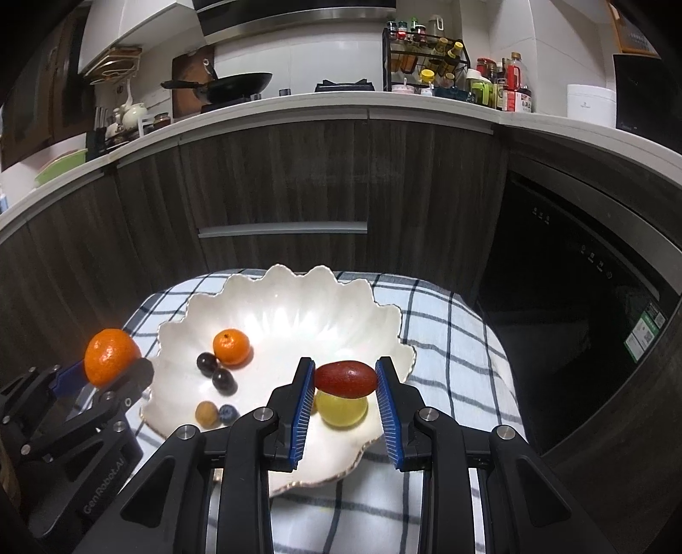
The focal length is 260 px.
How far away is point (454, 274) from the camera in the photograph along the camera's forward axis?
0.851 m

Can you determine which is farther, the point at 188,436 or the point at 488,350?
the point at 488,350

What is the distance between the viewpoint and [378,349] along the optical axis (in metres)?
0.273

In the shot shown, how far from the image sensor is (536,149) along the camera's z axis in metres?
0.425

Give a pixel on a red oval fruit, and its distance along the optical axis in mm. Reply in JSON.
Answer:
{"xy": [346, 379], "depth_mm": 109}

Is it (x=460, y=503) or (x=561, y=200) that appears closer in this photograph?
(x=460, y=503)

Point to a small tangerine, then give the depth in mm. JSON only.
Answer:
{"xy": [231, 346], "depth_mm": 277}

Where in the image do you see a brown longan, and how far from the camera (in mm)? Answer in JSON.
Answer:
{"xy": [206, 414], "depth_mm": 215}

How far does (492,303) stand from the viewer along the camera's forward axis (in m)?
0.737

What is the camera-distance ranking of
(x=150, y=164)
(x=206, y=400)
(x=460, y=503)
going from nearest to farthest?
(x=460, y=503) < (x=206, y=400) < (x=150, y=164)

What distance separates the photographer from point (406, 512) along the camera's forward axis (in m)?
0.160

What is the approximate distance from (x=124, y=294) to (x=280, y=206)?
30.18 inches

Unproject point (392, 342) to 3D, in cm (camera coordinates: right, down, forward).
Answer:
(4.8, 4.9, 26.0)

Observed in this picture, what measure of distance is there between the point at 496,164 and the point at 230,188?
0.803m

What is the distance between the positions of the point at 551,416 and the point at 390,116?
2.686ft

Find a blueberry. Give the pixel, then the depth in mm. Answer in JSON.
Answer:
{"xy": [229, 413], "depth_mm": 227}

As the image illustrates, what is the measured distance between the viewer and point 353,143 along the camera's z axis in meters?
0.621

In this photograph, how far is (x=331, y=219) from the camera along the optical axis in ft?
2.509

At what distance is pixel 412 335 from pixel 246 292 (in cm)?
22.8

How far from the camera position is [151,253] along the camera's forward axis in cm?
86.2

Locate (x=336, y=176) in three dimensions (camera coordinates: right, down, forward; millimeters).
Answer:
(-24, -327, 683)
